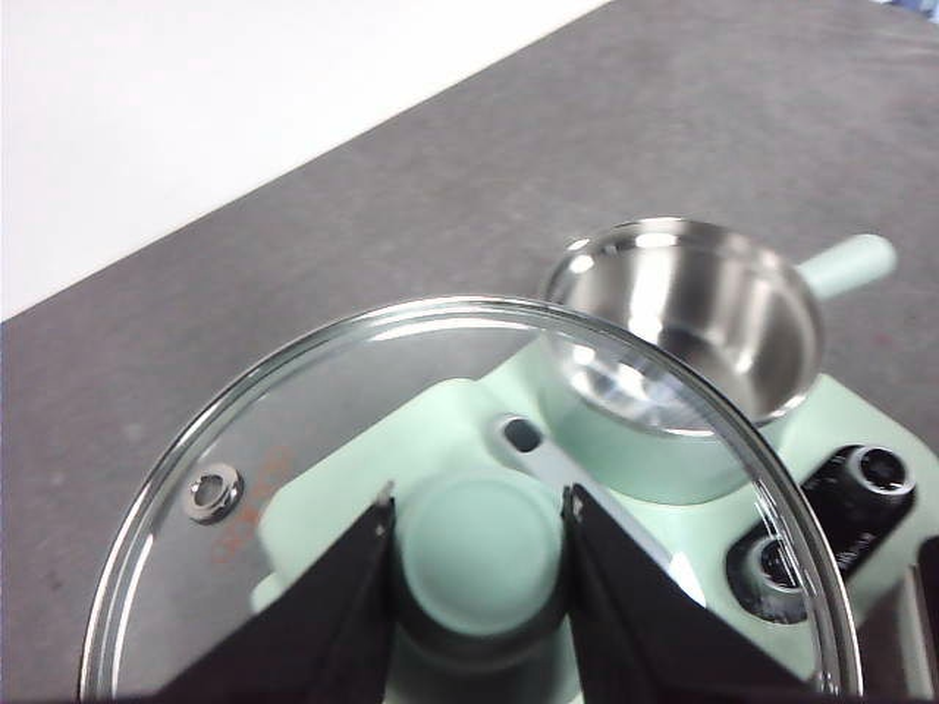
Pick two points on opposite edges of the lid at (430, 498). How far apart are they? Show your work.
Actual size ≈ 14.8 cm
Endpoints: (138, 496), (803, 502)
Size in pixels = √((803 - 138)² + (502 - 496)²) = 665 px
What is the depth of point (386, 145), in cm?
72.5
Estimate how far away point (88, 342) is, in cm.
58.5
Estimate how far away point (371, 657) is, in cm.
10.0
